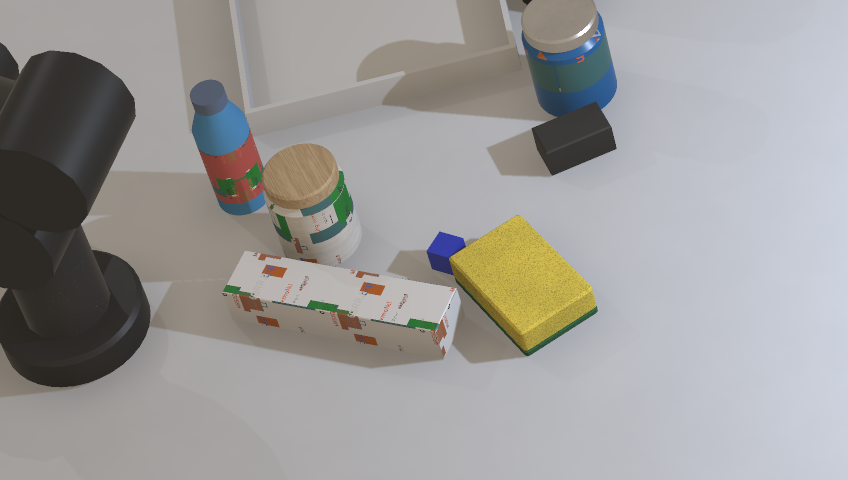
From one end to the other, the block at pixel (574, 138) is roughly 0.2 feet.
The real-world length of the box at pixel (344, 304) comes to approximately 0.7 feet.
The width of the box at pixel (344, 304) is 0.2 feet.
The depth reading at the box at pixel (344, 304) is 9.2 feet.
